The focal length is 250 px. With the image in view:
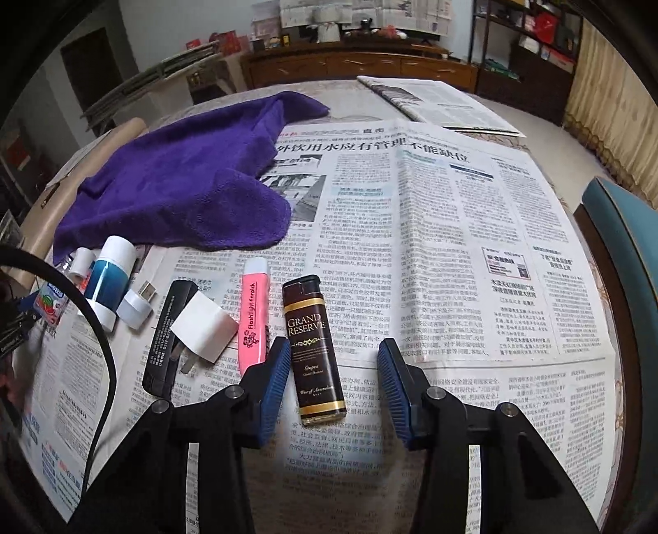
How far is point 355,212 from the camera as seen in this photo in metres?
0.183

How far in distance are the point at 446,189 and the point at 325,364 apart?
169 mm

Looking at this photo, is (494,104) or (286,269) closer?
(286,269)

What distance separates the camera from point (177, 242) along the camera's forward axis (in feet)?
0.600

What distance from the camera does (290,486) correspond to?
0.095 metres

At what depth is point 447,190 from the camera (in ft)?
0.617

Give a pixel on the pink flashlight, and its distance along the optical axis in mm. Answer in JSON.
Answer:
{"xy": [253, 316], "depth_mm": 133}

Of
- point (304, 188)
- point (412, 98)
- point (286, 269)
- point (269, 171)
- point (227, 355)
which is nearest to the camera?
point (227, 355)

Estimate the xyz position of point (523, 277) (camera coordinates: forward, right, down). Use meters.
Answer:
(0.141, 0.133, -0.002)

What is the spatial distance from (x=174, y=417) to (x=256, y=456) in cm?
6.7

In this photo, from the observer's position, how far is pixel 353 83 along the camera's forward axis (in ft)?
1.238

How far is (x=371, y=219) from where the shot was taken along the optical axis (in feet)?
0.582

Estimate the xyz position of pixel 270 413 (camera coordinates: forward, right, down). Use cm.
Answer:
(7.6, -2.1, 4.5)

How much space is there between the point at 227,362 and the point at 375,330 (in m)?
0.086

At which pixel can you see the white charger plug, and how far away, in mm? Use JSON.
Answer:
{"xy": [204, 327], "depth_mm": 117}

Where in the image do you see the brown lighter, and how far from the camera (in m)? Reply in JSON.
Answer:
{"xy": [315, 349], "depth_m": 0.122}

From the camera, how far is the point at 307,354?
122mm

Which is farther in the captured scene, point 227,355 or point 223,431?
point 227,355

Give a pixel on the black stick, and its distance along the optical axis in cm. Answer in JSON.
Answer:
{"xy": [169, 337], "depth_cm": 13.0}

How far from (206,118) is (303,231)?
270 millimetres

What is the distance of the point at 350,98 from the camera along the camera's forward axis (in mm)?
322
